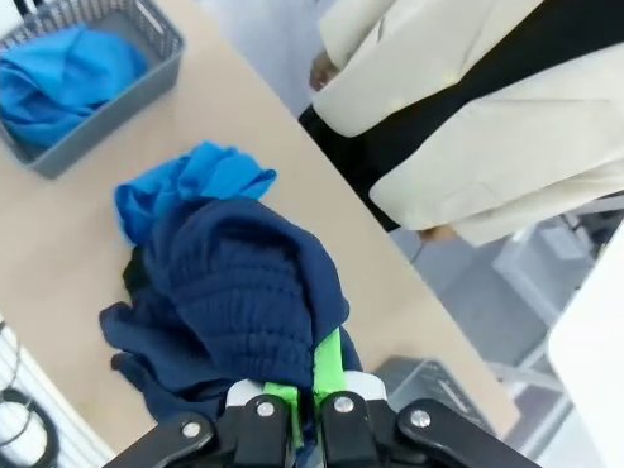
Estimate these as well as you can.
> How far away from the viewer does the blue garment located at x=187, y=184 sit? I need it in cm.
about 61.3cm
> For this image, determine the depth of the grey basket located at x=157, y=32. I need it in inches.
about 26.6in
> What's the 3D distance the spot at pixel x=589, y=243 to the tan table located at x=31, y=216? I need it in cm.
about 229.4cm
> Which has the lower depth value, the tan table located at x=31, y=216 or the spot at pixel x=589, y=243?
the tan table located at x=31, y=216
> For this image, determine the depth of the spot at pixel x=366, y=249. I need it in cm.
about 79.9cm
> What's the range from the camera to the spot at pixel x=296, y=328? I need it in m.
about 0.127m
